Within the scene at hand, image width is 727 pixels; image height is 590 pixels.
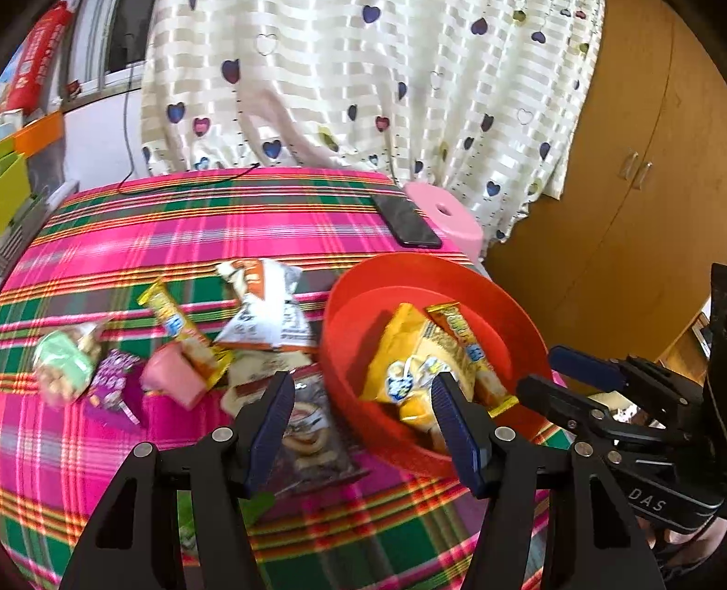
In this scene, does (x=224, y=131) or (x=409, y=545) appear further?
(x=224, y=131)

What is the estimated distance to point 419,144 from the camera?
0.713 metres

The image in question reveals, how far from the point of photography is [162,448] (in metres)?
0.148

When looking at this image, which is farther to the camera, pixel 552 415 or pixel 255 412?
pixel 552 415

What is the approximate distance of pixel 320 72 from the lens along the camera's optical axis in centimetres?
49.0

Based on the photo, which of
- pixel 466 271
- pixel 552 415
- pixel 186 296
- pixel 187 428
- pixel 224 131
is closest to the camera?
pixel 552 415

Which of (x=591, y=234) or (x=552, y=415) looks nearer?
(x=552, y=415)

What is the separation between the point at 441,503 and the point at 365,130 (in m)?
0.762

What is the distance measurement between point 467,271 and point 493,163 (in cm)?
66.8

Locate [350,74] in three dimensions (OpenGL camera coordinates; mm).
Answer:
(-27, 507, -515)

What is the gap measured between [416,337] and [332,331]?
0.086 m

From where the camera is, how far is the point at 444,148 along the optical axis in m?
0.740

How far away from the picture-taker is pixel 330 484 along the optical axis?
0.153 meters

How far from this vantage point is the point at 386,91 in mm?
585

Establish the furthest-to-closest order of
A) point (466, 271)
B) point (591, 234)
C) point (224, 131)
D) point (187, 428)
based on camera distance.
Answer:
point (591, 234) → point (224, 131) → point (466, 271) → point (187, 428)

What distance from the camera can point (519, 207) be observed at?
851mm

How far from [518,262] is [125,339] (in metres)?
1.139

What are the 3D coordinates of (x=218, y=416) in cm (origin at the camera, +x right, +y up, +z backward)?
(-11.0, -9.1, -18.2)

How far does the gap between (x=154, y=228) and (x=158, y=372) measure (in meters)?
0.269

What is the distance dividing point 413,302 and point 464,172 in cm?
68.1

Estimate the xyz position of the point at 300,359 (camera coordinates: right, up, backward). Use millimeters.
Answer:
(-50, -51, -220)

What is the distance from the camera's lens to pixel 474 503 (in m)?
0.170

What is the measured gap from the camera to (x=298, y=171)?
55.4 cm
